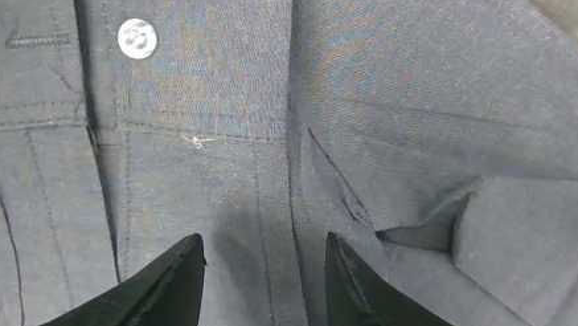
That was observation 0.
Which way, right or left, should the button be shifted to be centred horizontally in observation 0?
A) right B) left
A) right
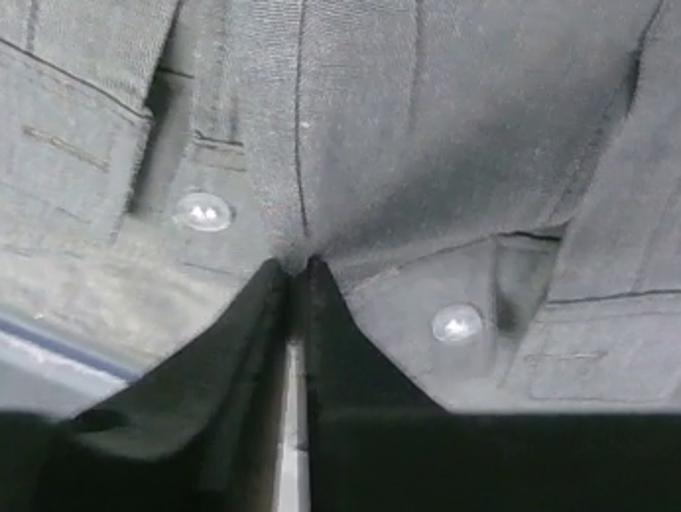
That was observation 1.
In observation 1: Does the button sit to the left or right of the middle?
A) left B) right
A) left
